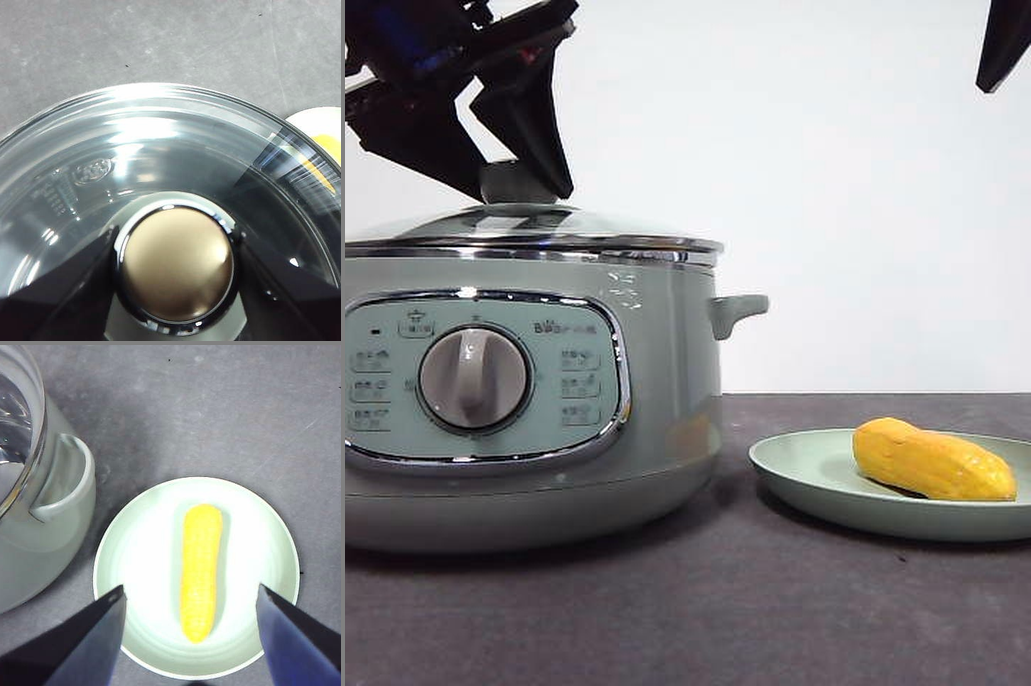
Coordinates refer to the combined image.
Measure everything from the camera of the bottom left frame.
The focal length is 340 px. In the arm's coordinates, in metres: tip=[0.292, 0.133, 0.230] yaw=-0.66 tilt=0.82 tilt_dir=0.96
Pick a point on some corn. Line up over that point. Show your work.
Corn: pixel (200, 573)
Spot straight below the gripper: (200, 650)
Gap right in the image ~ 0.000 m
Gap up in the image ~ 0.063 m
Image right, in the arm's axes = (cos(yaw), sin(yaw)) = (cos(-0.66), sin(-0.66)) = (0.790, -0.613)
Image up, in the arm's axes = (-sin(yaw), cos(yaw)) = (0.613, 0.790)
Move = gap right * image right + gap up * image up = 0.000 * (0.790, -0.613) + 0.063 * (0.613, 0.790) = (0.039, 0.050) m
Goal = tip + move = (0.292, 0.133) + (0.039, 0.050) = (0.331, 0.183) m
Distance to move = sqrt(0.039**2 + 0.050**2) = 0.063 m
Lined up before moving (within 0.02 m)? 0.063 >= 0.02, so no
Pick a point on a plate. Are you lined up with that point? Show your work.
Plate: pixel (125, 552)
Spot straight below the gripper: (200, 650)
Gap right in the image ~ -0.080 m
Gap up in the image ~ 0.096 m
Image right, in the arm's axes = (cos(yaw), sin(yaw)) = (cos(-0.66), sin(-0.66)) = (0.790, -0.613)
Image up, in the arm's axes = (-sin(yaw), cos(yaw)) = (0.613, 0.790)
Move = gap right * image right + gap up * image up = -0.080 * (0.790, -0.613) + 0.096 * (0.613, 0.790) = (-0.004, 0.125) m
Goal = tip + move = (0.292, 0.133) + (-0.004, 0.125) = (0.288, 0.258) m
Distance to move = sqrt((-0.004)**2 + 0.125**2) = 0.125 m
Lined up (within 0.02 m)? 0.125 >= 0.02, so no
